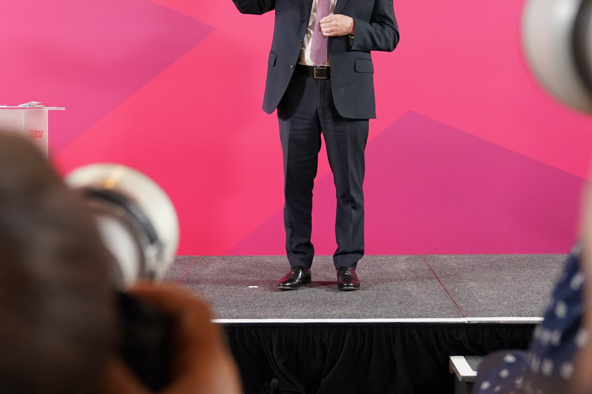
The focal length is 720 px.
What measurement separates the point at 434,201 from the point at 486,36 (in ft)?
2.92

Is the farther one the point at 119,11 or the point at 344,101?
the point at 119,11

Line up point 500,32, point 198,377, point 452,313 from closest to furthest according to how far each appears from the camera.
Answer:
point 198,377 < point 452,313 < point 500,32

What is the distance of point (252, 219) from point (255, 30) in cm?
97

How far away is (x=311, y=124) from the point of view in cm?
306

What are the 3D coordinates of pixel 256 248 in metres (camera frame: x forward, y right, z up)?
(3.77, -0.20, -0.26)

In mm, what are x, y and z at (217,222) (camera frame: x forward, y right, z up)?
(3750, -400, -128)

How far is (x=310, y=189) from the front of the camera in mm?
3121

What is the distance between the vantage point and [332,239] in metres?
3.74

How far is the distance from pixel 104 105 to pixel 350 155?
141cm

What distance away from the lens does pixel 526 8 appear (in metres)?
0.33

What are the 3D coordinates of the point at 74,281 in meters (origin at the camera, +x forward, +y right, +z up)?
(0.25, -0.07, -0.03)

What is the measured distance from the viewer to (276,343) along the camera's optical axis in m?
2.58

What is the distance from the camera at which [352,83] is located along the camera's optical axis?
9.75ft

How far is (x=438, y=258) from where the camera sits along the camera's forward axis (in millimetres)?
3607

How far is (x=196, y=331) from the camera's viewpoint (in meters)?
0.33

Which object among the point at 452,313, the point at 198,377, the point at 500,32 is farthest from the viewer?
the point at 500,32

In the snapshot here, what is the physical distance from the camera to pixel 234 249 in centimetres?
378

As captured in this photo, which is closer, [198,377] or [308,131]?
[198,377]

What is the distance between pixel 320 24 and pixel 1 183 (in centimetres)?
275

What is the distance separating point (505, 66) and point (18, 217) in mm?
3631

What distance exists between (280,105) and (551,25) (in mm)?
2815
